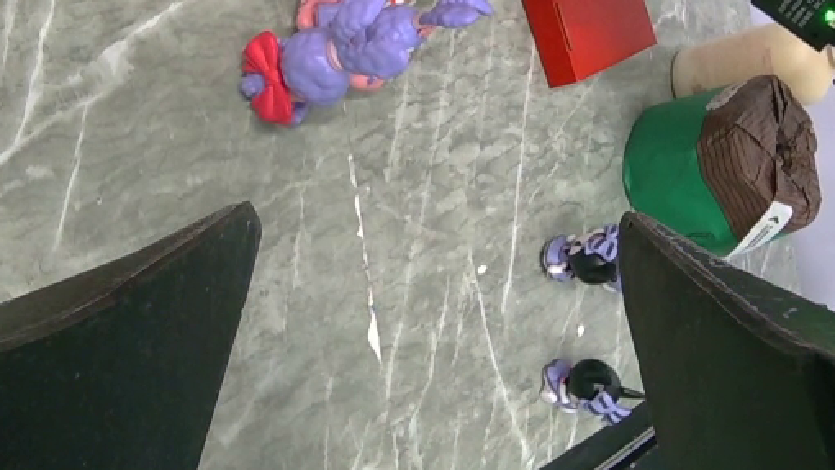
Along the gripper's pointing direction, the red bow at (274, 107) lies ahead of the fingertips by 12 centimetres.
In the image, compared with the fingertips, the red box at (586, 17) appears higher.
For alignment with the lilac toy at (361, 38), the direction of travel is left.
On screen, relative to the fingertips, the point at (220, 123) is higher.
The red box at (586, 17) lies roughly 36 centimetres from the fingertips.
